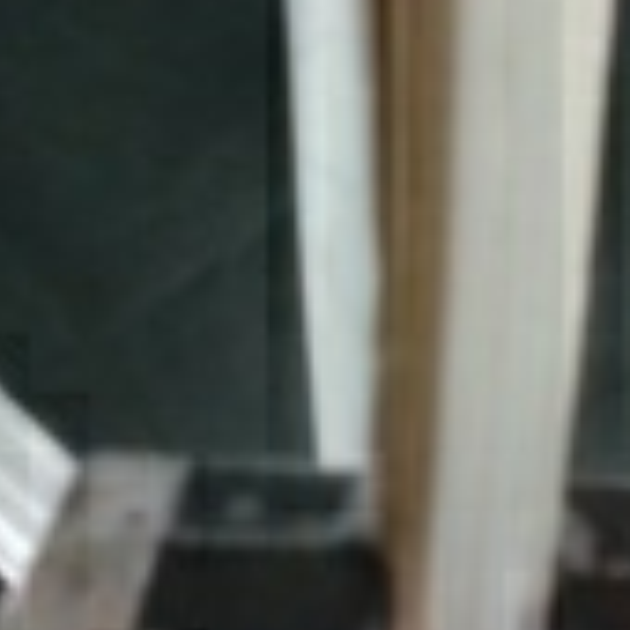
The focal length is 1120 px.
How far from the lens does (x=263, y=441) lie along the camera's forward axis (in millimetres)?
677

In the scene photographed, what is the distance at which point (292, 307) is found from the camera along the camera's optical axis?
62.3 cm

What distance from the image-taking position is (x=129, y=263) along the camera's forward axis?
64.4 centimetres

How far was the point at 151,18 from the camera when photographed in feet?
1.856

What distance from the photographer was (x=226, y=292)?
2.077 feet

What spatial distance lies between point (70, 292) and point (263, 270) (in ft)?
0.411

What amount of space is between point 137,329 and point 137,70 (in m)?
0.156

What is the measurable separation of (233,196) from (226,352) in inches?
3.90

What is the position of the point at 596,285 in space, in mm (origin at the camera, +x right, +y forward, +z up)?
(142, 560, 15)

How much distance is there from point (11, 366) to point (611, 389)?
1.205ft

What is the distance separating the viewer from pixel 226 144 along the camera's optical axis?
0.587 m

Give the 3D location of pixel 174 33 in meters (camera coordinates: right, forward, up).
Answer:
(-0.067, 0.566, 0.136)

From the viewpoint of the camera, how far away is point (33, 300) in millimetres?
682

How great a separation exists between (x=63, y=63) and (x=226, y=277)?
0.444 ft

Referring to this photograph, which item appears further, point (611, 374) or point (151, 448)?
point (151, 448)

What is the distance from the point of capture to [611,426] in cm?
60.0

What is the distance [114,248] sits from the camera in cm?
64.3

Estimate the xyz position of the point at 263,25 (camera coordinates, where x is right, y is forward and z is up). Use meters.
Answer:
(-0.024, 0.549, 0.136)

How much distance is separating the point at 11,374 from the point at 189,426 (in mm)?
119

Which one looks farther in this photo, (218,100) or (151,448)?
(151,448)
